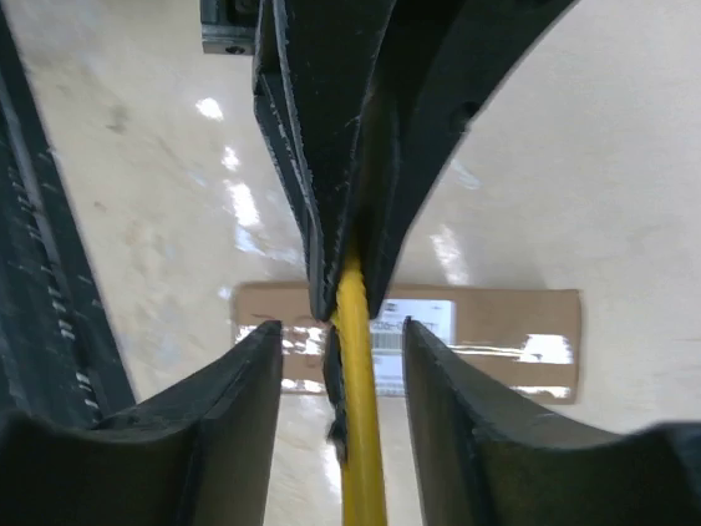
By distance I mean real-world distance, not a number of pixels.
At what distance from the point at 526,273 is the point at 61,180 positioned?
40.8 cm

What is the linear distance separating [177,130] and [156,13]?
0.11 meters

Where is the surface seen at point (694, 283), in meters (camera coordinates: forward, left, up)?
(0.368, -0.259, -0.016)

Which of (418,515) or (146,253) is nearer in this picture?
(418,515)

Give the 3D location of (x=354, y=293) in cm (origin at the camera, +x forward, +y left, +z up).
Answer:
(14.3, -0.1, -0.9)

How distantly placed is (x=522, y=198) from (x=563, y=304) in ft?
0.35

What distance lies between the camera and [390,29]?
3.79 inches

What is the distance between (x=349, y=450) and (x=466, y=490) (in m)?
0.06

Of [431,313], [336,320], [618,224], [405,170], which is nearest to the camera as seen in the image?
[405,170]

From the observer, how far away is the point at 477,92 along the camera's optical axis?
0.10 m

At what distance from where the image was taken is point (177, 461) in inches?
2.30

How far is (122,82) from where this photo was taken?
428 millimetres

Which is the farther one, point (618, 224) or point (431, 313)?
point (618, 224)

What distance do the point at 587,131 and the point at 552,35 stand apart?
0.263 feet

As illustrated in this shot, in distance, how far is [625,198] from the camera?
14.76 inches

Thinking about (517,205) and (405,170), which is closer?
(405,170)

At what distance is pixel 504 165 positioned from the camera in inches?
15.21

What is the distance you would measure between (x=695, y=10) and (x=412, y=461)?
0.41 meters

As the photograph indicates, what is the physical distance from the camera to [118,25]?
429 mm

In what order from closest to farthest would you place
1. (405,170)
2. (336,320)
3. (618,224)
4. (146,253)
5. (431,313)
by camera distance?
(405,170) < (336,320) < (431,313) < (618,224) < (146,253)

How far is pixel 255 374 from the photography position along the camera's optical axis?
0.10 meters

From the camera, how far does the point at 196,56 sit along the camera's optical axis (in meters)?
0.42

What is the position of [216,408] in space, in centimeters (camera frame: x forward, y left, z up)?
(8.2, 2.3, -2.4)
